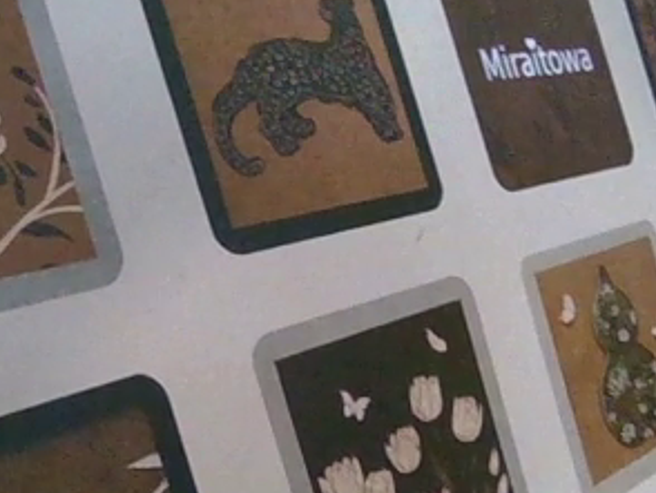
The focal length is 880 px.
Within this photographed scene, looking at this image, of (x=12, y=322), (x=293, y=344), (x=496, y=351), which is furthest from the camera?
(x=496, y=351)

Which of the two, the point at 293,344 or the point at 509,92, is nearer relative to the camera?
the point at 293,344

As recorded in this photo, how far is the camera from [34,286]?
8.1cm

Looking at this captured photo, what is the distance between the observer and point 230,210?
3.87 inches

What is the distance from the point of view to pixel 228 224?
98 mm

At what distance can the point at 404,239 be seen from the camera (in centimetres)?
11.5

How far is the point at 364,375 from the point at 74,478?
0.129 feet

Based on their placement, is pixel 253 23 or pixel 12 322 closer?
pixel 12 322

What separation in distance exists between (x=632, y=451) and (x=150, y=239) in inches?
3.30

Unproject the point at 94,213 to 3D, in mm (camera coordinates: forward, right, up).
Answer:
(87, -23, 3)

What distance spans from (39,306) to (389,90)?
2.30 inches

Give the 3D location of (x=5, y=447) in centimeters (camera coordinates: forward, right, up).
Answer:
(7.5, -2.9, -1.8)

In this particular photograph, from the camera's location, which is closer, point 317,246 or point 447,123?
point 317,246

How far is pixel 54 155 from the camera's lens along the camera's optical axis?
0.09 m

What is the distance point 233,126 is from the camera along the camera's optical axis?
4.00 inches

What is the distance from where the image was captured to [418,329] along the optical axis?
0.11 metres

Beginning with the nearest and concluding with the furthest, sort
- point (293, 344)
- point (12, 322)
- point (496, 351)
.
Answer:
1. point (12, 322)
2. point (293, 344)
3. point (496, 351)

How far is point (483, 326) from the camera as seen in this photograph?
12.0 cm

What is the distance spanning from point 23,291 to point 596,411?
0.09 m

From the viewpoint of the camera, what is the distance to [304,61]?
11.1 centimetres

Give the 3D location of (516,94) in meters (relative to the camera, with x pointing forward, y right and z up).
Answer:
(0.137, 0.027, 0.022)
